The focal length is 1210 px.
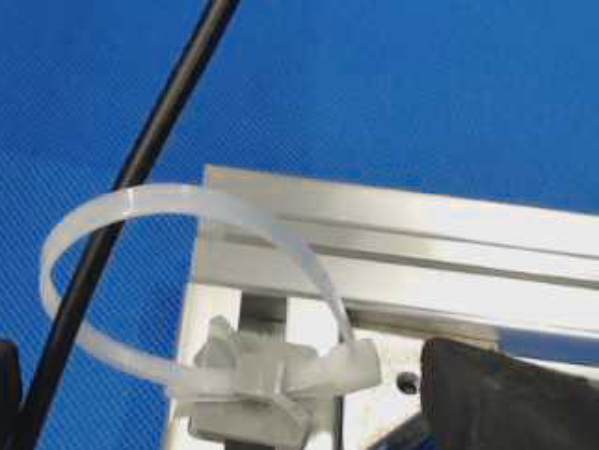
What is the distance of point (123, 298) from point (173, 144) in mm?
38

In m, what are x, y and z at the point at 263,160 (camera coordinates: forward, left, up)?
(0.251, 0.008, 0.013)

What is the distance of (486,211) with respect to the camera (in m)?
0.211

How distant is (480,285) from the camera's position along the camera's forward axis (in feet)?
0.672

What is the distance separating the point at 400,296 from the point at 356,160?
57 mm

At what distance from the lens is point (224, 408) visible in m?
0.184

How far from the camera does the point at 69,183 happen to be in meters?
0.244

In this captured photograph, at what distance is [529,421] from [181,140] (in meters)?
0.148

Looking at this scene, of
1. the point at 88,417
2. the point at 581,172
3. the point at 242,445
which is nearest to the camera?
the point at 242,445

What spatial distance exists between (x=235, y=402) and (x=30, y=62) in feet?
0.361

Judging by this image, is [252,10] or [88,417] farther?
[252,10]

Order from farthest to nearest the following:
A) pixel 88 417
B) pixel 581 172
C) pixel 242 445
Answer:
pixel 581 172, pixel 88 417, pixel 242 445

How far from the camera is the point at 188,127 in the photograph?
10.00 inches

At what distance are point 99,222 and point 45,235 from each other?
94mm

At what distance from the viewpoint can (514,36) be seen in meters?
0.277

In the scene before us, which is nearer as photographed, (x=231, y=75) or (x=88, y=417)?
(x=88, y=417)

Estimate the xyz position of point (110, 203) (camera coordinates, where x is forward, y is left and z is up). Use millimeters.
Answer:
(146, 23, 3)

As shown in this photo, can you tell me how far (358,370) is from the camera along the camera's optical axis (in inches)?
7.34

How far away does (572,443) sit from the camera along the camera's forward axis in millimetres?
108

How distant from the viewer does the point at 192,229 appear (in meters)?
0.239

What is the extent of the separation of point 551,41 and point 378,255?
95 millimetres

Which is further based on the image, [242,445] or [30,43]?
[30,43]

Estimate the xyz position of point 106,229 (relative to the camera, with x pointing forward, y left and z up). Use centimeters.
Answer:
(14.7, 2.3, -0.1)
